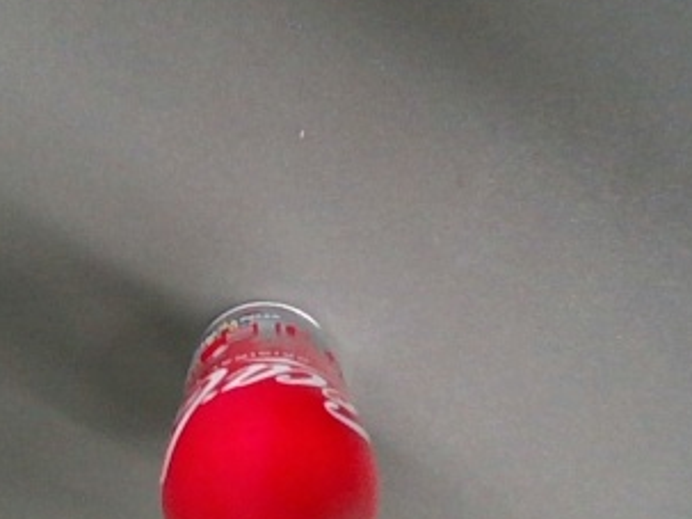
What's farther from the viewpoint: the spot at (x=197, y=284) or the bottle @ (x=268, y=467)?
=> The spot at (x=197, y=284).
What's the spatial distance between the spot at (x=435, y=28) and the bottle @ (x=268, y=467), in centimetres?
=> 17.2 cm.
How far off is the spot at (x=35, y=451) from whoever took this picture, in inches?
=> 11.5 in.
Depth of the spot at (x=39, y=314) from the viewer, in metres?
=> 0.286 m.
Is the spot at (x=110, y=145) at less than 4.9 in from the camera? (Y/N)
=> N.
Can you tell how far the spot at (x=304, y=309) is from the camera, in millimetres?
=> 296 mm.
